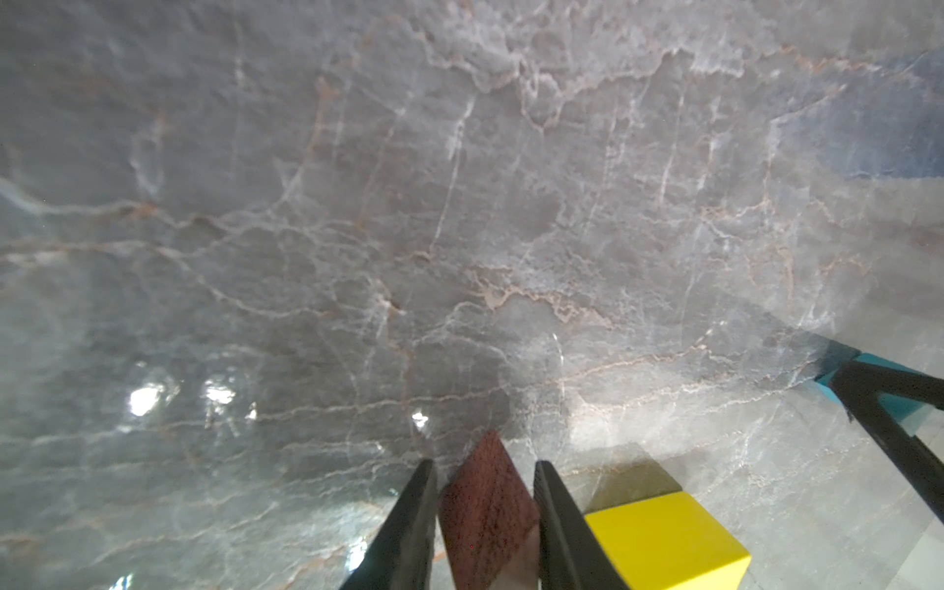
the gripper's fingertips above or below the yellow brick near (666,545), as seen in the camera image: Above.
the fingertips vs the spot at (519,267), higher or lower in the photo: Lower.
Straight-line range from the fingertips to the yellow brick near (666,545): 79 millimetres.
